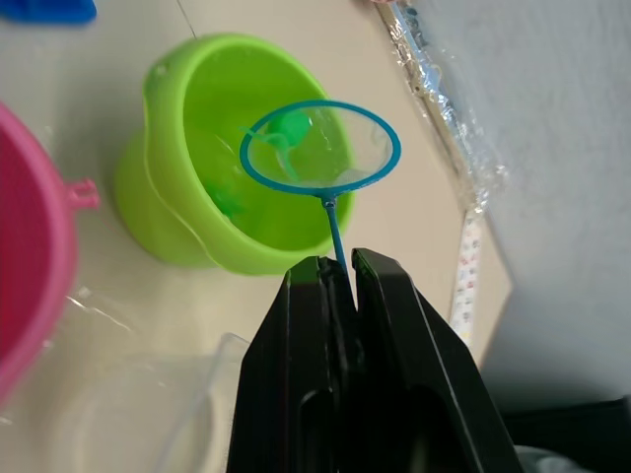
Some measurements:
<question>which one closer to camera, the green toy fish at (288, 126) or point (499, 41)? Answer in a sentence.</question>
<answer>The green toy fish at (288, 126) is nearer the lens.</answer>
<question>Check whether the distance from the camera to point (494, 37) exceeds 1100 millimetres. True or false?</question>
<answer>False.</answer>
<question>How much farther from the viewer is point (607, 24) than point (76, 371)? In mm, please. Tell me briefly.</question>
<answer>Just about 264 millimetres.</answer>
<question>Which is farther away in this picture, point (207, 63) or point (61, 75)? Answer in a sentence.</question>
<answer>It's point (61, 75).</answer>
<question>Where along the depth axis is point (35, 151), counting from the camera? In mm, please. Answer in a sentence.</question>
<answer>Its depth is about 124 millimetres.</answer>
